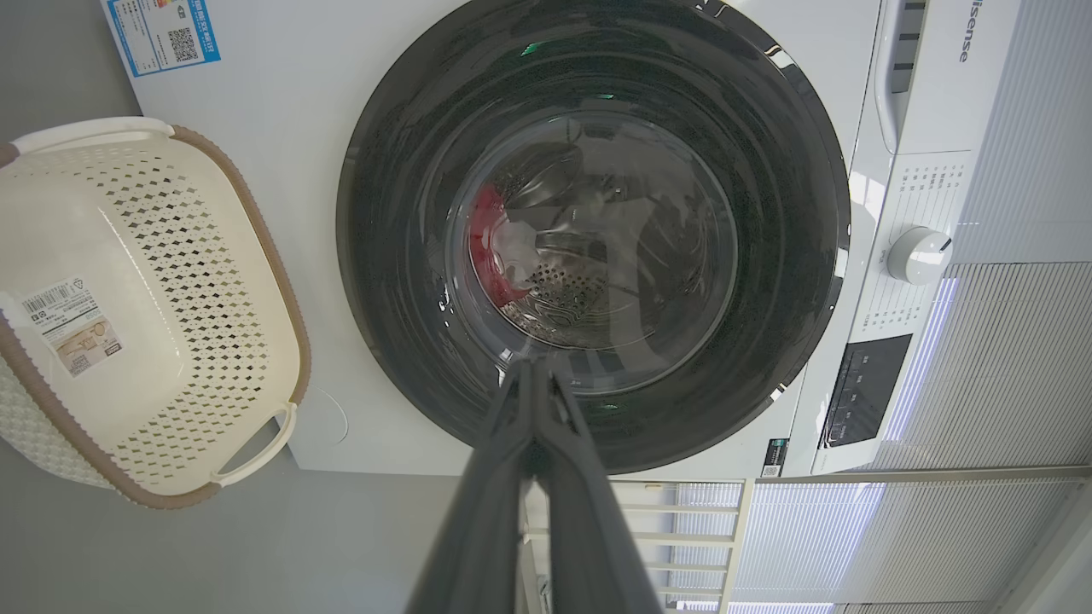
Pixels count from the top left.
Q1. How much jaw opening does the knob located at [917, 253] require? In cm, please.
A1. around 4.5 centimetres

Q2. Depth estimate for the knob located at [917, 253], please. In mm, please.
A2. around 346 millimetres

